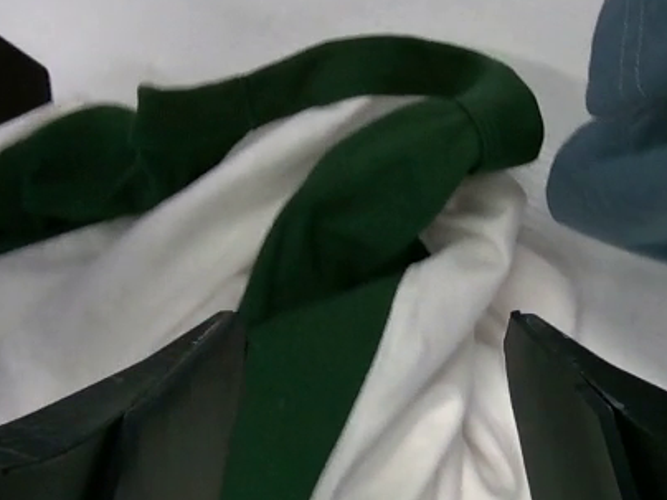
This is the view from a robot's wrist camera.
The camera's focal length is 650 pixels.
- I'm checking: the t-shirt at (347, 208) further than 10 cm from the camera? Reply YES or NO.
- YES.
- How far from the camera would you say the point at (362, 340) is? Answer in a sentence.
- I'd estimate 22.3 cm.
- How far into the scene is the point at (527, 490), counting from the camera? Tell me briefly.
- 24.7 cm.
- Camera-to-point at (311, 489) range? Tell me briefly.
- Estimated at 22.7 cm.
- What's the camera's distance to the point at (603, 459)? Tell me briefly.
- Depth: 8.5 cm.
